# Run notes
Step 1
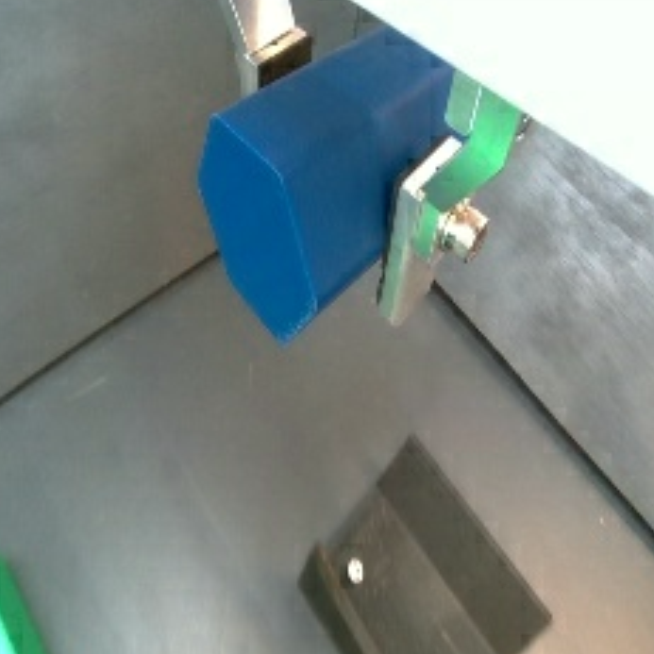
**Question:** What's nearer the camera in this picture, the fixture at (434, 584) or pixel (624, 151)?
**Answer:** pixel (624, 151)

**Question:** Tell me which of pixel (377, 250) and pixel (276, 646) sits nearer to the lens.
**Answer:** pixel (377, 250)

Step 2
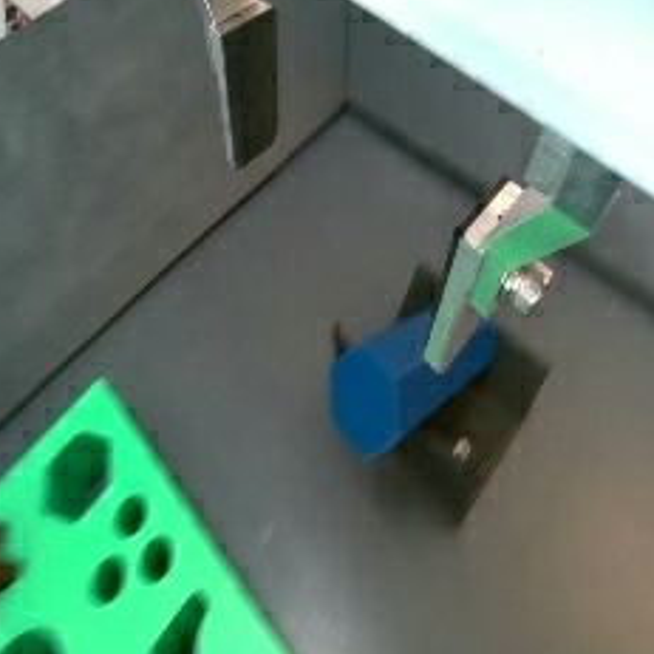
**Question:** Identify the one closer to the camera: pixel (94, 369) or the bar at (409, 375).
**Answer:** the bar at (409, 375)

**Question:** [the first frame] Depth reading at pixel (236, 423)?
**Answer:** about 33.8 centimetres

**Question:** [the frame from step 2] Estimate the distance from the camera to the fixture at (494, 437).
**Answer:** about 34.3 centimetres

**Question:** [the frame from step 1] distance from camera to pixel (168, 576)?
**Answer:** about 28.7 centimetres

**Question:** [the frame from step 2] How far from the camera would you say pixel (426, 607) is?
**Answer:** about 30.2 centimetres

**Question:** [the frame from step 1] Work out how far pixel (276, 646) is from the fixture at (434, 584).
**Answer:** about 11.1 centimetres

